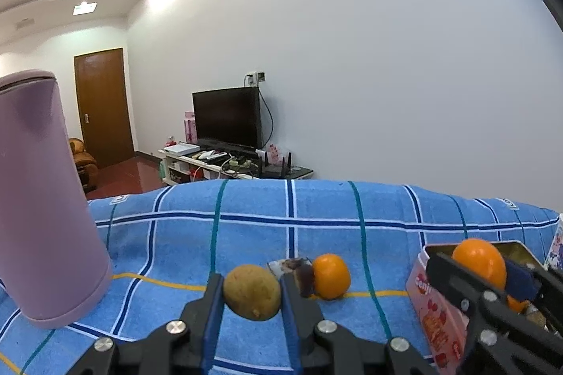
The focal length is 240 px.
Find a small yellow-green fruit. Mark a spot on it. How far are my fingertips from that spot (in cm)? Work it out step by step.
Where the fingertips would meet: pixel (251, 283), depth ≈ 13.1 cm
Small yellow-green fruit: pixel (250, 289), depth ≈ 10.6 cm
Ahead = object depth - fingertip depth = 10.6 - 13.1 = -2.5 cm
Right of the fingertips ≈ 0.0 cm
Down from the fingertips ≈ -0.4 cm
Total distance = √(ahead² + right² + down²) = √((-2.5)² + 0.0² + (-0.4)²) = 2.5 cm
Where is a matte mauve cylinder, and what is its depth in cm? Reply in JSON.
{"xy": [63, 262], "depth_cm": 16.9}
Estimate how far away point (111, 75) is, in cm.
308.5
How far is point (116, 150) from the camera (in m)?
3.653
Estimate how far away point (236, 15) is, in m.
1.413
